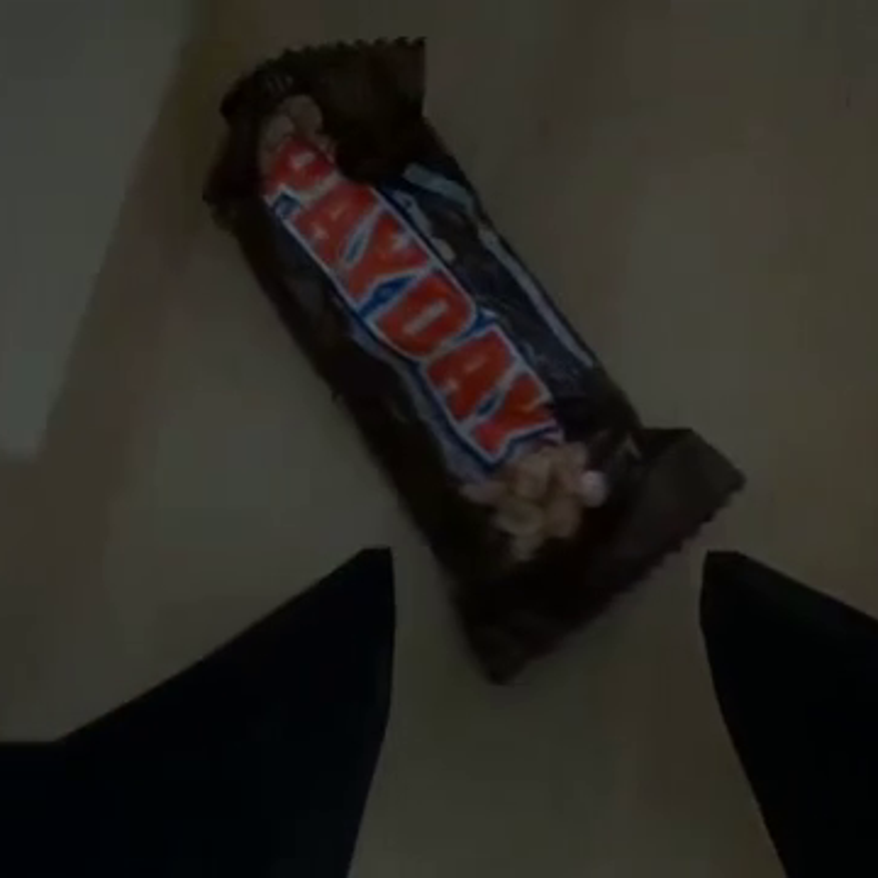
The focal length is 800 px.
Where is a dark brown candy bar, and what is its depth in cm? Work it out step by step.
Position in the image: (554, 491)
Edge pixels: (246, 79), (623, 586)
Size in pixels = √((623 − 246)² + (586 − 79)²) = 632 px
Physical size ≈ 9.1 cm
Depth = focal length × physical size ÷ size in pixels = 800 × 9.1 ÷ 632 = 11.5 cm
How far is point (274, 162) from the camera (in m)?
0.111
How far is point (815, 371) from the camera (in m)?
0.126
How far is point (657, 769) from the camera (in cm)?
11.7
